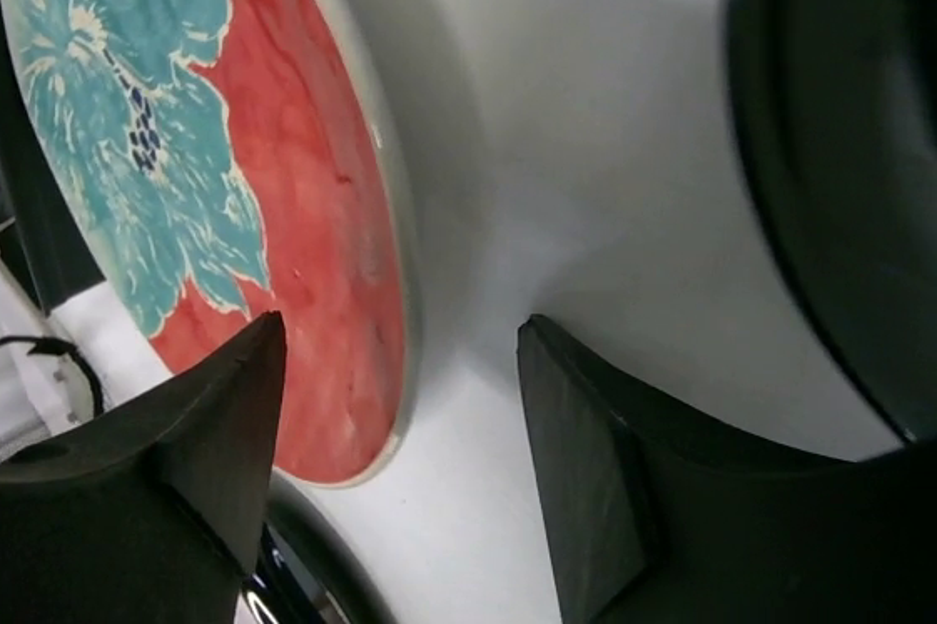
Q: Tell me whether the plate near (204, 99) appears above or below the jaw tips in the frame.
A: above
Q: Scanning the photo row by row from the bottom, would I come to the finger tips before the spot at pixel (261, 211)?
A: yes
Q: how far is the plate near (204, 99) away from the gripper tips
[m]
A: 0.097
